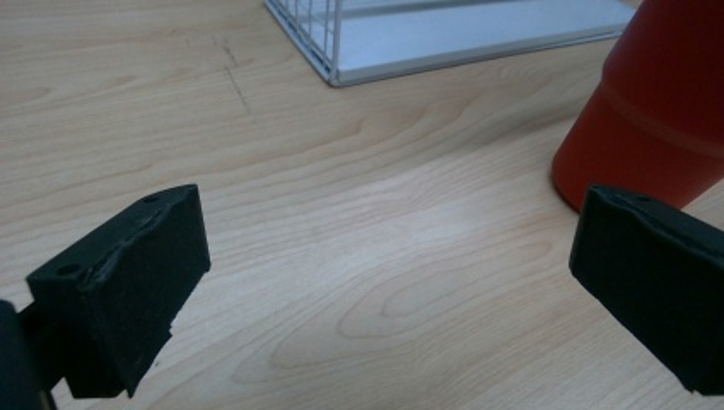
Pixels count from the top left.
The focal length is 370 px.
What's the distance from my viewpoint to the spot at pixel (238,190) in inches?
Maybe 8.2in.

In this picture, how far from the camera is the red cup in inches?
The camera is 6.6in from the red cup.

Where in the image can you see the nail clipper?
This image doesn't seem to have a nail clipper in it.

